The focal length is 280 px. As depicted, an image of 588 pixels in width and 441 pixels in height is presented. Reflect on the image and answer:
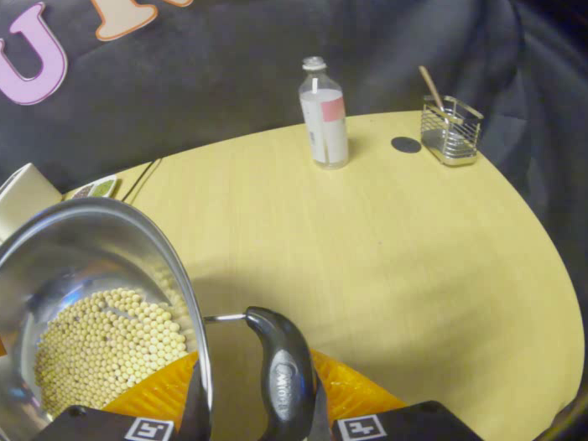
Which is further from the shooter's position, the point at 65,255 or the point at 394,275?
the point at 394,275

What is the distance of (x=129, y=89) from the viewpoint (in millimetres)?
402

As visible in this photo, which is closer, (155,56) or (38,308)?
(38,308)

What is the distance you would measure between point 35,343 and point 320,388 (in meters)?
0.273

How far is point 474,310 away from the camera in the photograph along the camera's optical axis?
0.760 ft

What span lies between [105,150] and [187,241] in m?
0.389

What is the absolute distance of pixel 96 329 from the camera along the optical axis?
0.165 m

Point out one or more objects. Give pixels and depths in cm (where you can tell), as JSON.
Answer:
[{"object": "bottle", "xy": [324, 114], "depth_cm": 34.8}, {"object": "wire holder", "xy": [450, 130]}, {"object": "light wooden table", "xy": [383, 250], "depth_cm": 30.6}]

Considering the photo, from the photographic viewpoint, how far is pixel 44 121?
0.378 meters

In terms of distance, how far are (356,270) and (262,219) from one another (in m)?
0.154

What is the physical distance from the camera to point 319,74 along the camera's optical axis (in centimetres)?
31.7

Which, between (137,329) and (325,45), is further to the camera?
(325,45)

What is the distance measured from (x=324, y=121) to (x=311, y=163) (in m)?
0.101

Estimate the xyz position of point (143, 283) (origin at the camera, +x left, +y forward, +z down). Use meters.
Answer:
(0.118, 0.184, 0.056)

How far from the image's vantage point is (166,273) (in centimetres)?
14.7

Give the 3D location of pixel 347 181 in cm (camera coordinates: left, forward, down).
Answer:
(-8.2, 40.0, -6.7)

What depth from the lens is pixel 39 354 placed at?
5.47 inches

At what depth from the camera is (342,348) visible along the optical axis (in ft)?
0.766
